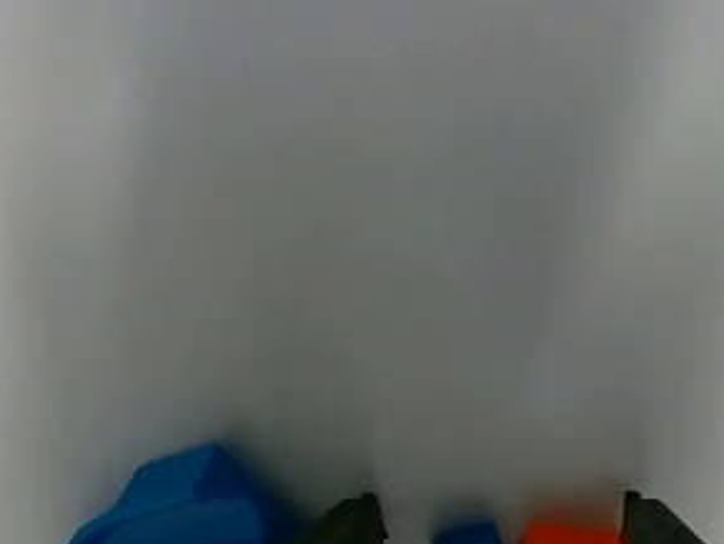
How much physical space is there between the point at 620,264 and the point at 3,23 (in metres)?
0.07

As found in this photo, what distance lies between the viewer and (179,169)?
0.12 m

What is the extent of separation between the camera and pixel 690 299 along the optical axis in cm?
12.6

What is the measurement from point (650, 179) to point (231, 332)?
0.06m

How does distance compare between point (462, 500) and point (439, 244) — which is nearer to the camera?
point (439, 244)

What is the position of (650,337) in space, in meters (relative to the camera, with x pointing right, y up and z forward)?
(0.039, -0.009, 0.129)

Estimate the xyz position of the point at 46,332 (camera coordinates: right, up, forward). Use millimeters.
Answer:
(-40, -8, 136)

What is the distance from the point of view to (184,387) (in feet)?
0.45

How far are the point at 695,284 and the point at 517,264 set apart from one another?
2.4 centimetres

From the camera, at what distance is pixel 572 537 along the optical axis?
0.14 m

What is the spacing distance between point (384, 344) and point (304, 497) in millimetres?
30

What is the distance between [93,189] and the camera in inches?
4.92

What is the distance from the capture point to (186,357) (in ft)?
0.45

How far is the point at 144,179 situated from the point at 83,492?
5.2cm

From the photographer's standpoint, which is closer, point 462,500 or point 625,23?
point 625,23

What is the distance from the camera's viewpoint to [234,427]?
142 millimetres

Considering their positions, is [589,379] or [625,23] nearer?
[625,23]

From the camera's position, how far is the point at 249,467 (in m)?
0.14

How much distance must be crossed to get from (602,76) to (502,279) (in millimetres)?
29

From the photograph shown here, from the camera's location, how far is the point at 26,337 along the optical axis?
5.37 inches

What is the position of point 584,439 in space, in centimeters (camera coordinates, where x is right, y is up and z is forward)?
(3.2, -2.4, 13.8)
